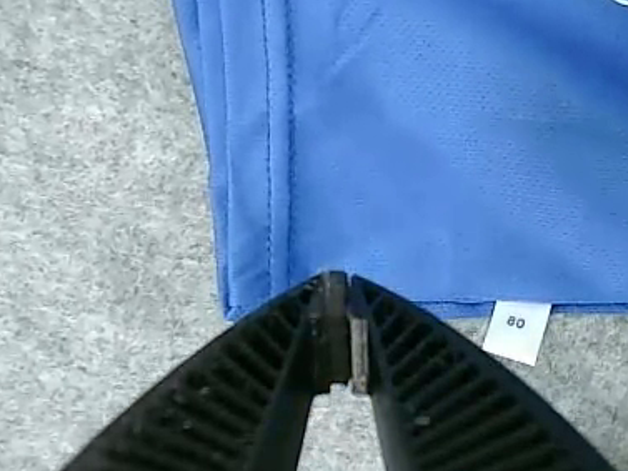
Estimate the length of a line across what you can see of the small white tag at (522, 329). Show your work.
Real size: about 1.5 cm
Edges: (491, 320), (543, 336)
Size in the image = sqrt((543 - 491)^2 + (336 - 320)^2) = 54 px
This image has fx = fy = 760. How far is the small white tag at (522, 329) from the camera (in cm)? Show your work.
Depth = focal length * real size / size in the image = 760 * 1.5 / 54 = 21.1 cm
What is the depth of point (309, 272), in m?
0.206
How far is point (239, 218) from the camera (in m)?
0.200
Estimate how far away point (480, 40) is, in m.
0.187
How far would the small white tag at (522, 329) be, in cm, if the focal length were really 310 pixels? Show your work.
Depth = focal length * real size / size in the image = 310 * 1.5 / 54 = 8.6 cm
